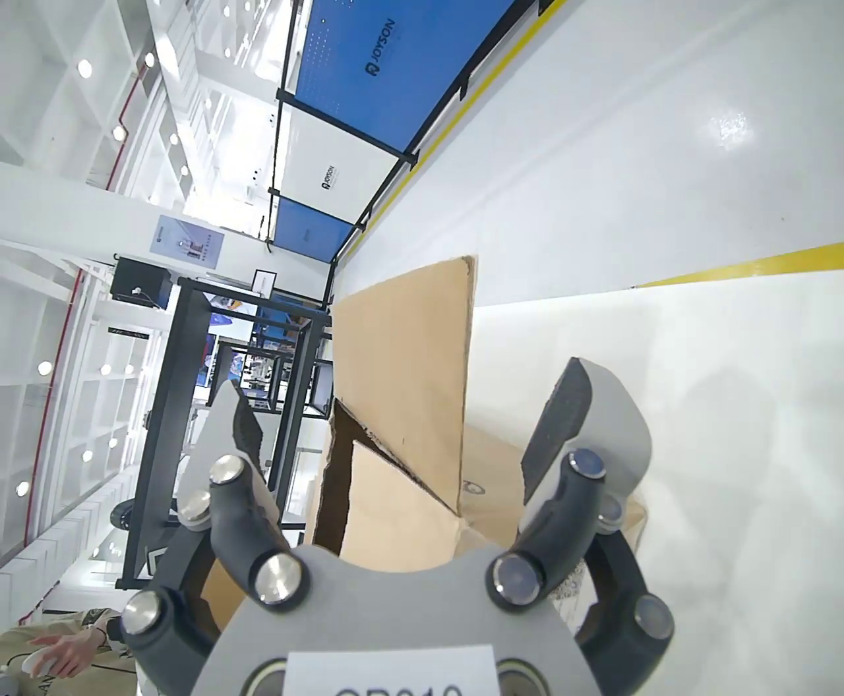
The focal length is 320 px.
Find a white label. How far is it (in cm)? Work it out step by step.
Pixel: (440, 670)
Edge pixels: (286, 670), (496, 670)
Span in pixels = 496 − 286 = 210 px
Actual span ≈ 3.3 cm
Depth = focal length × actual span / span in pixels = 320 × 3.3 / 210 = 5.0 cm
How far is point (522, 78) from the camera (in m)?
1.515
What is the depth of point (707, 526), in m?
0.180
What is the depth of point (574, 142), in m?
1.148
